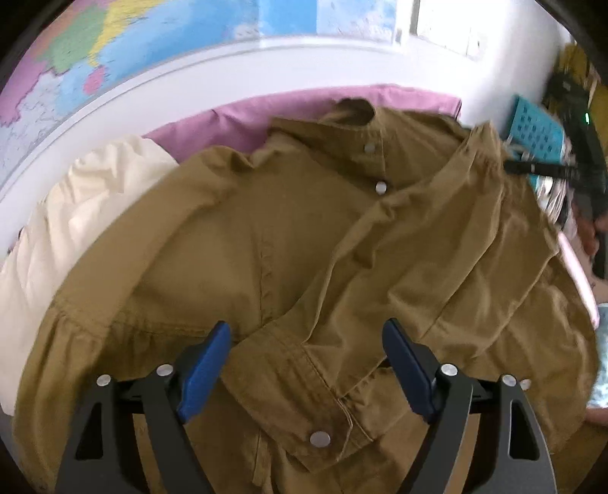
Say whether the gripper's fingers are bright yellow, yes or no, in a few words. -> No, they're blue and black.
Report the depth value at the mustard-brown snap-button jacket at column 296, row 243. A rough figure will do. -> Maybe 18 cm.
Does the point at column 180, row 101 or the point at column 249, row 94 sit farther from the camera? -> The point at column 249, row 94.
Is the point at column 296, row 182 at a shallower depth than the purple sheet at column 243, row 114? -> Yep.
what depth is the point at column 441, row 95 at
A rough figure will do. -> 34 cm or so.
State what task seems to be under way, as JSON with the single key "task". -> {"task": "handling or folding a brown jacket"}
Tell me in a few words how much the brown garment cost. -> Can't tell the price from a photo.
